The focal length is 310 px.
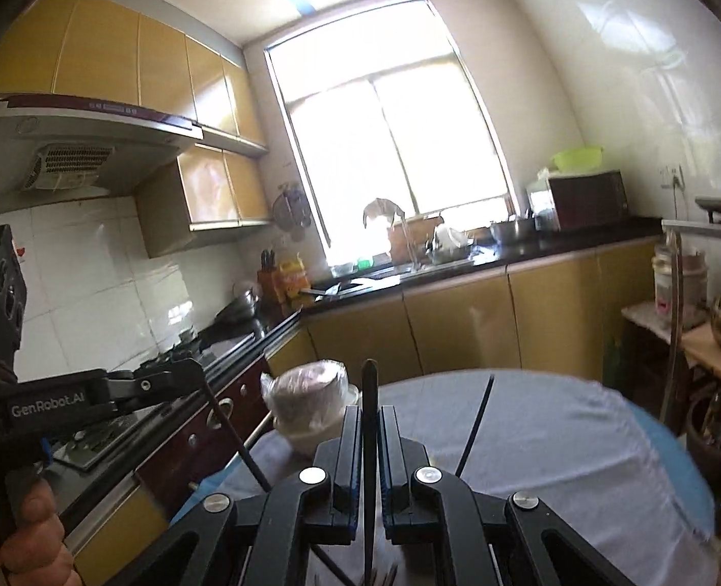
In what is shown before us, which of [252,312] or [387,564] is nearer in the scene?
[387,564]

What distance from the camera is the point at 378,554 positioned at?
29.1cm

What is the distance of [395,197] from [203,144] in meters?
1.080

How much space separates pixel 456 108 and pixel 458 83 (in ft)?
0.588

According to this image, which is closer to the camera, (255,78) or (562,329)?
(562,329)

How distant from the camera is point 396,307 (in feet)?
3.982

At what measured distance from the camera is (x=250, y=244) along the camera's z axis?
1.868m

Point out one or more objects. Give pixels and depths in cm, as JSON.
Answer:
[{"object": "grey-clothed table", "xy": [564, 462], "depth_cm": 33.0}]

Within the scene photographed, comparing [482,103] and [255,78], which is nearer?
[482,103]

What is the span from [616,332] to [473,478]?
1.147 meters

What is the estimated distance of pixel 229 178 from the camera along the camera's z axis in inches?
56.74

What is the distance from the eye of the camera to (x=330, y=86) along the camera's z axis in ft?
5.421

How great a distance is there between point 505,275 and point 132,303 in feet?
4.908

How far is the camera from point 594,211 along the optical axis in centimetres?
110.0

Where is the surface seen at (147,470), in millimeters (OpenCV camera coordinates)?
(-419, 325, 427)

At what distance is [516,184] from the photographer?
4.997 ft

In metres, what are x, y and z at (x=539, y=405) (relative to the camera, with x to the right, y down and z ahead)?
(0.333, 0.198, 0.481)

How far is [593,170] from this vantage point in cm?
108.1
